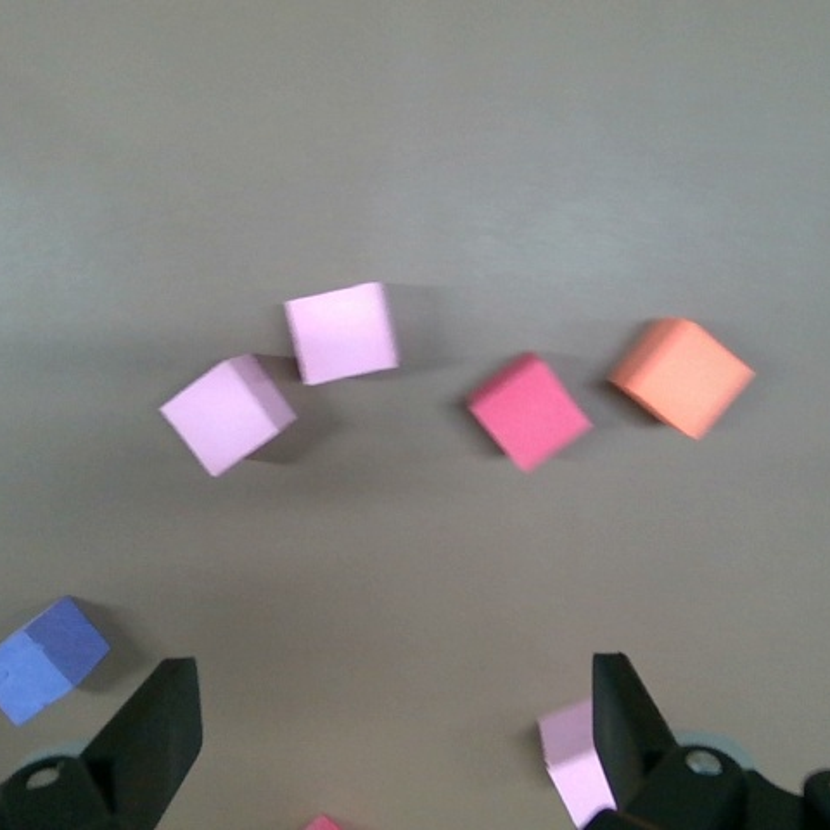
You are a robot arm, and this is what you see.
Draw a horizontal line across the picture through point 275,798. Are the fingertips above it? Yes.
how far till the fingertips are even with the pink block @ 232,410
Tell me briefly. Looks like 30.8 cm.
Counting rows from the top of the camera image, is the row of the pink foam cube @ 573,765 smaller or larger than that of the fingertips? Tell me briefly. The row number is larger for the pink foam cube @ 573,765.
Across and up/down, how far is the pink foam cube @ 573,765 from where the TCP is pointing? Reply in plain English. Needs 11.8 cm right and 25.5 cm down to point at the pink foam cube @ 573,765.
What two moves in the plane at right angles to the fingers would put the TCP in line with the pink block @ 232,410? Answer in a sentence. Move the gripper 13.2 cm left and 2.9 cm up.
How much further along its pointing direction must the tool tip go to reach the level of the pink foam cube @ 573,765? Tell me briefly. Looks like 33.3 cm.
